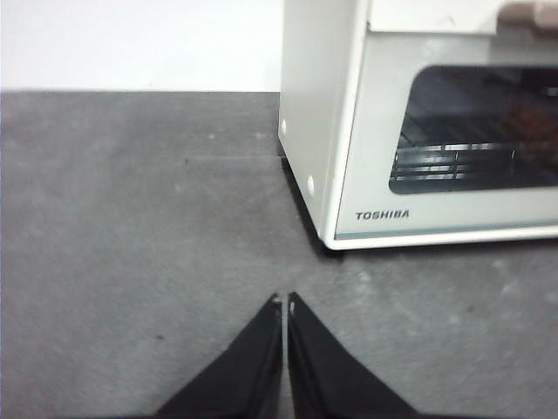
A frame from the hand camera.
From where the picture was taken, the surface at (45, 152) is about 45.7 centimeters away.
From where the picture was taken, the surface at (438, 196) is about 28.8 centimeters away.
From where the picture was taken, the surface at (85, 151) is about 46.5 centimeters away.
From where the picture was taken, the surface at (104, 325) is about 25.7 centimeters away.
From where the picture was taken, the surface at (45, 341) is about 24.3 centimeters away.
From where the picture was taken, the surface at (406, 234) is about 30.2 centimeters away.
